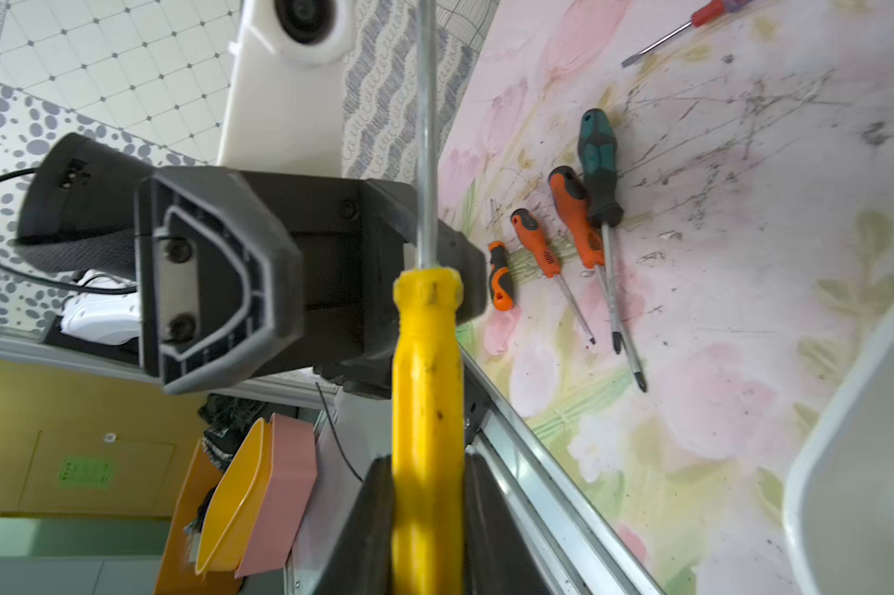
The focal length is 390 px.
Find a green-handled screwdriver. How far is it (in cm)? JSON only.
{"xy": [597, 145], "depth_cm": 34.0}
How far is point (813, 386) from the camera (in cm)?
20.3
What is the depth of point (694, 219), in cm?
27.9
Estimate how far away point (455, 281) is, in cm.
8.5
